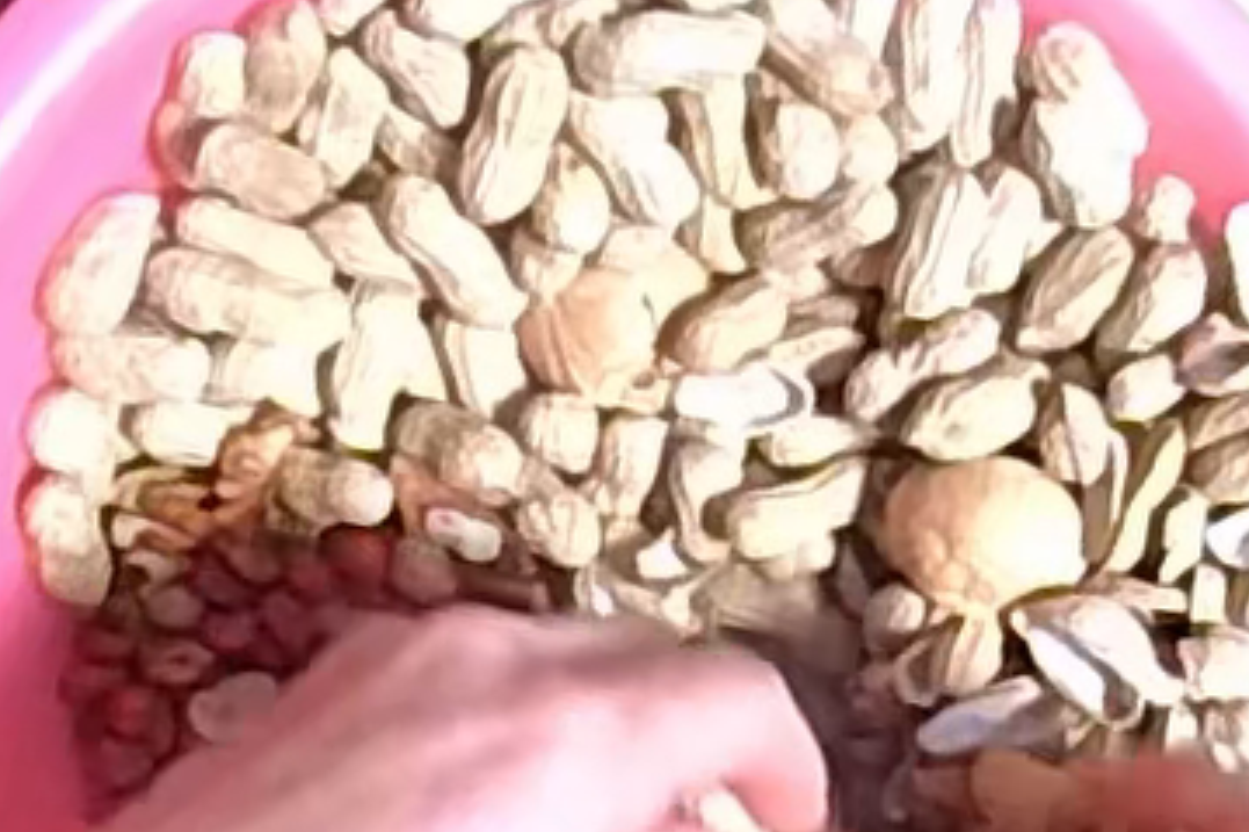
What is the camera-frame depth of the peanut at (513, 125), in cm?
31.7
